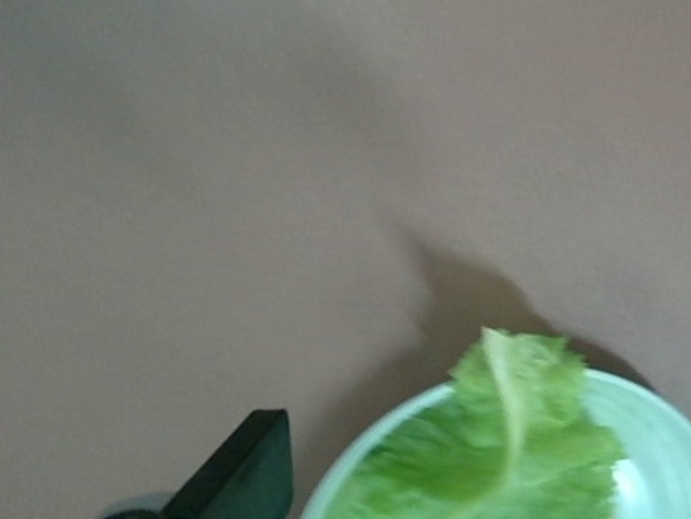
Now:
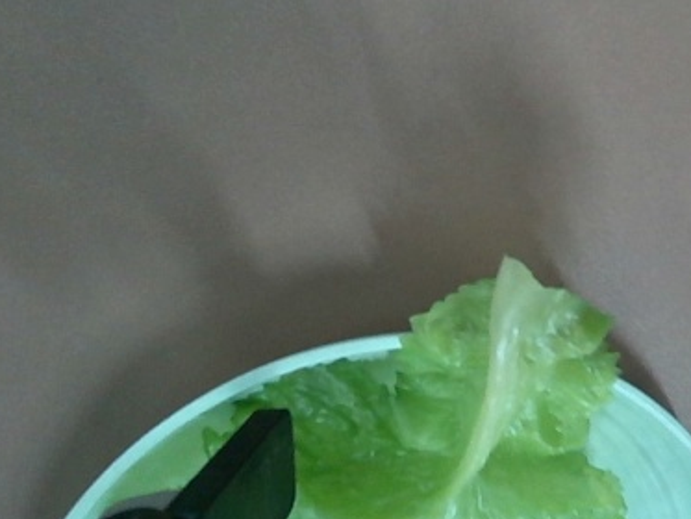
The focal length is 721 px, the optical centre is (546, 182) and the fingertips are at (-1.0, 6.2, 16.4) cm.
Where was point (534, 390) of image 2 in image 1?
[534, 391]
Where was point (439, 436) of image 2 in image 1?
[493, 436]
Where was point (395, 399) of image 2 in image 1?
[460, 421]
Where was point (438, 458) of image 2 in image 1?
[497, 449]
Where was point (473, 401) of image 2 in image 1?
[503, 408]
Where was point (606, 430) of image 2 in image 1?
[598, 401]
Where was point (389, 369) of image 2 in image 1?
[451, 405]
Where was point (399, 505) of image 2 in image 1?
[482, 483]
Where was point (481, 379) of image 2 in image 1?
[500, 395]
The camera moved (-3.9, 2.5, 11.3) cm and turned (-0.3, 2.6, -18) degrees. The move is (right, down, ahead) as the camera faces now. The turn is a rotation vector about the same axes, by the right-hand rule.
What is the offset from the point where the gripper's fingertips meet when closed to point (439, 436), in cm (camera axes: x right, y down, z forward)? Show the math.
Same point in image 1: (493, 436)
Lens distortion: small
With the camera's turn undone = (493, 436) rotated by (0.3, -2.6, 18) degrees = (385, 399)
Disparity in x = 385 - 439 = -54 px
Pixels from centre = 385 - 546 = -161 px
Depth = (focal length * move right - pixels from centre * move ahead) / disparity = (721 * (-3.9) - (-161) * 11.3) / (-54) = (-2811.9 - (-1819.3)) / (-54) = -992.6 / (-54) = 18.4 cm
Right of the camera = (x - centre x) * depth / focal length = (439 - 546) * 18.4 / 721 = -2.7 cm
Down from the camera = (y - centre y) * depth / focal length = (436 - 182) * 18.4 / 721 = 6.5 cm
From the fingertips = (right, down, depth) - fingertips = (-2.7, 6.5, 18.4) - (-1.0, 6.2, 16.4) = (-1.7, 0.3, 2.0) cm
Between the fingers? no
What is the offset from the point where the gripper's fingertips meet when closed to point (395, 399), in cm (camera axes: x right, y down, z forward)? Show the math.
Same point in image 1: (460, 421)
Lens distortion: small
With the camera's turn undone = (460, 421) rotated by (0.3, -2.6, 18) degrees = (358, 375)
Disparity in x = 358 - 395 = -37 px
Pixels from centre = 358 - 546 = -188 px
Depth = (focal length * move right - pixels from centre * move ahead) / disparity = (721 * (-3.9) - (-188) * 11.3) / (-37) = (-2811.9 - (-2124.4)) / (-37) = -687.5 / (-37) = 18.6 cm
Right of the camera = (x - centre x) * depth / focal length = (395 - 546) * 18.6 / 721 = -3.9 cm
Down from the camera = (y - centre y) * depth / focal length = (399 - 182) * 18.6 / 721 = 5.6 cm
From the fingertips = (right, down, depth) - fingertips = (-3.9, 5.6, 18.6) - (-1.0, 6.2, 16.4) = (-2.9, -0.6, 2.2) cm
Between the fingers? no
